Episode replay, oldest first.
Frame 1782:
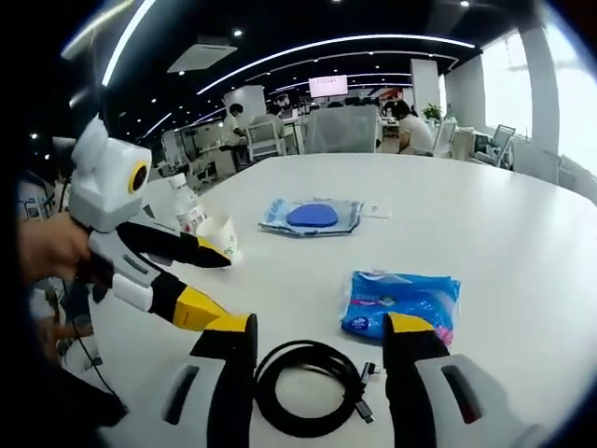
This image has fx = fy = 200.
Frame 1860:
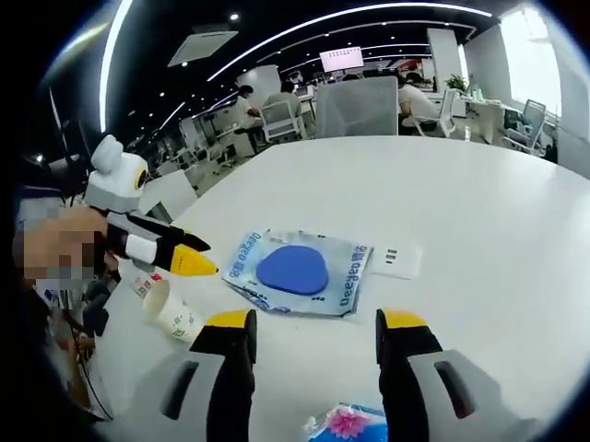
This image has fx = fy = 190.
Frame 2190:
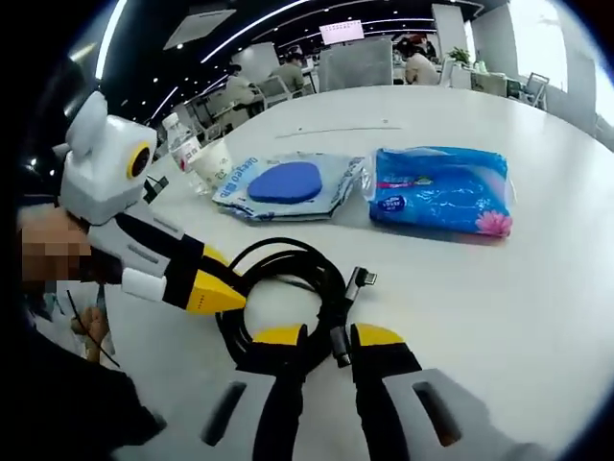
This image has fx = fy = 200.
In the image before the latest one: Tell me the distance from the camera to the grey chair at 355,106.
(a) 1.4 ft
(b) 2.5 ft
b
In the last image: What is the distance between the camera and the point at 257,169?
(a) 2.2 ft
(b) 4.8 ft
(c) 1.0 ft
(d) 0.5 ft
c
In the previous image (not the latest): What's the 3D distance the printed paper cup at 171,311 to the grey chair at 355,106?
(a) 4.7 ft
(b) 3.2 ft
b
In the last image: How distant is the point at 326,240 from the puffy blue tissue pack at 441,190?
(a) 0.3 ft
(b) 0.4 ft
b
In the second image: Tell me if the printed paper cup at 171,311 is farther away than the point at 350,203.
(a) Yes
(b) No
b
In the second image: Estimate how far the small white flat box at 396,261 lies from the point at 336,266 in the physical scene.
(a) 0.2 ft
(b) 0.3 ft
b
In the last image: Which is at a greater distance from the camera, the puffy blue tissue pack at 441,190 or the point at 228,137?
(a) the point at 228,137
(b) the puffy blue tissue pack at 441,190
a
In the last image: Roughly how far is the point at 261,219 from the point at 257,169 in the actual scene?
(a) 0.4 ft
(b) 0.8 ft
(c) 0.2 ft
a
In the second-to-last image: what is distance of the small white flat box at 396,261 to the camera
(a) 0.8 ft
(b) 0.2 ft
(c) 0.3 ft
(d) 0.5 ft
a
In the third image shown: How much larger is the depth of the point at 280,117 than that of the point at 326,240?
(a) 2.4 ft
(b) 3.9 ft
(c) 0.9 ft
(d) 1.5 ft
d
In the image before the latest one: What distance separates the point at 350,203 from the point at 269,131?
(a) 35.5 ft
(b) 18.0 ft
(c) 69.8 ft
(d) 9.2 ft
d
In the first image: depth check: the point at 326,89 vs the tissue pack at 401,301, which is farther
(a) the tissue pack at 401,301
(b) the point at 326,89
b
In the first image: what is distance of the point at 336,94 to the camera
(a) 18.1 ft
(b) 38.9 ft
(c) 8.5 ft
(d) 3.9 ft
c
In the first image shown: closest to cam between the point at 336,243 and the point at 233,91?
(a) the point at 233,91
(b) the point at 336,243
b
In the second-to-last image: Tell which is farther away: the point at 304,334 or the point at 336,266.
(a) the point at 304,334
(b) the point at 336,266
b
